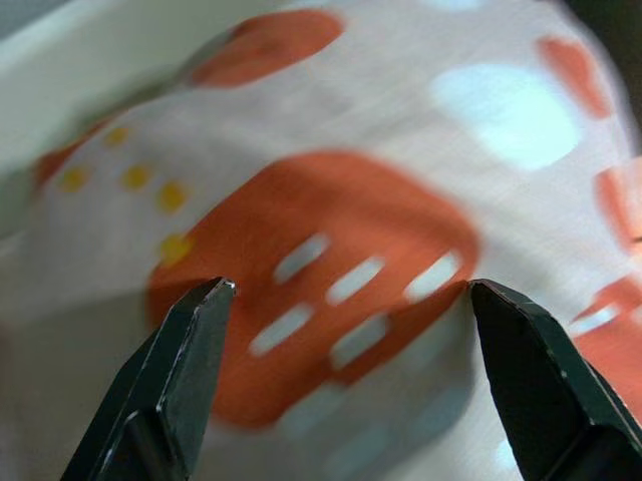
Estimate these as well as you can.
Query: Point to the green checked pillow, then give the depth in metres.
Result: The camera can't see the green checked pillow from here.
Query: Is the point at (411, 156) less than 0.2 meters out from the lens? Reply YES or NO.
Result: YES
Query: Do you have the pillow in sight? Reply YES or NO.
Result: YES
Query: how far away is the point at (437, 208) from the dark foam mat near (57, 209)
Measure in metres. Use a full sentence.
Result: There isn't a dark foam mat in this view.
